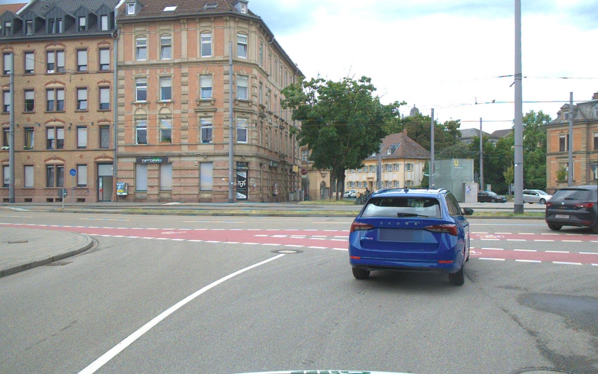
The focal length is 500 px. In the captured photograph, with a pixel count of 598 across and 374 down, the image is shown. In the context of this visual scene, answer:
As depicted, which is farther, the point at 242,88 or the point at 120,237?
the point at 242,88

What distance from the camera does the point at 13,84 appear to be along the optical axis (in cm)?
4567

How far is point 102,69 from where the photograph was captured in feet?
149

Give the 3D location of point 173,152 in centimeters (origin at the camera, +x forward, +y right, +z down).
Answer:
(4376, -1136, -261)

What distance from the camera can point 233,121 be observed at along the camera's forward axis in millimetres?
42973

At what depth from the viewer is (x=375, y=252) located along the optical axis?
7169mm

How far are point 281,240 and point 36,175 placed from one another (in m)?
39.9

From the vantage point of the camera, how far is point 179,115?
43812 mm

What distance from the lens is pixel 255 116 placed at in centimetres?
4436

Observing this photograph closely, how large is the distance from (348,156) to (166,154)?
53.9 feet

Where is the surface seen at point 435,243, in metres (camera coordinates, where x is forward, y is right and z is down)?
(6.98, 1.82, 0.79)

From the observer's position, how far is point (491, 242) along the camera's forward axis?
13388mm

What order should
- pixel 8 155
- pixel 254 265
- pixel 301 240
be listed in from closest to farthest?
pixel 254 265 → pixel 301 240 → pixel 8 155

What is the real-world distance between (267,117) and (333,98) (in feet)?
30.5

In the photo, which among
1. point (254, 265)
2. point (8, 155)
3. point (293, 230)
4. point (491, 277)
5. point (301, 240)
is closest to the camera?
point (491, 277)

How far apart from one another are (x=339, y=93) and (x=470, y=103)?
51.1ft

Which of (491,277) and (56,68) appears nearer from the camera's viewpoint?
(491,277)

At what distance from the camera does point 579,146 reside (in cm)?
7502

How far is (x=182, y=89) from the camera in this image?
4357 centimetres

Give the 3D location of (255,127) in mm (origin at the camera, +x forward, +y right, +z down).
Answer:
(44361, -4261, -4797)

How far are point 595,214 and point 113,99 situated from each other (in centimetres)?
4006

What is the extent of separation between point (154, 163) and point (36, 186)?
38.1 ft

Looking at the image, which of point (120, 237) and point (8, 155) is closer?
point (120, 237)
